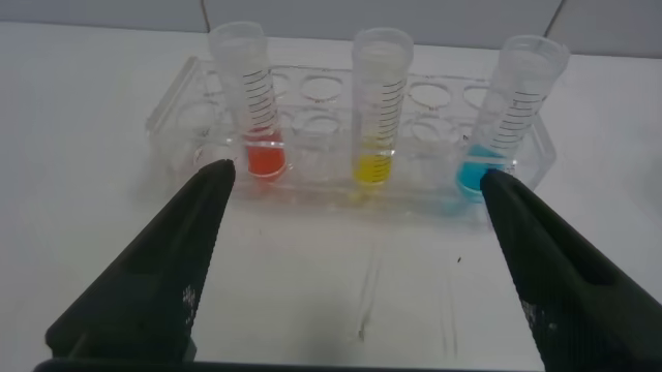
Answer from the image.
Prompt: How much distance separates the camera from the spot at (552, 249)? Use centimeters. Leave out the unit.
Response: 8.4

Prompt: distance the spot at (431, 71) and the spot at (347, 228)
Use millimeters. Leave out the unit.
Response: 227

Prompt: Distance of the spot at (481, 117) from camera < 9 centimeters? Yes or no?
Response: no

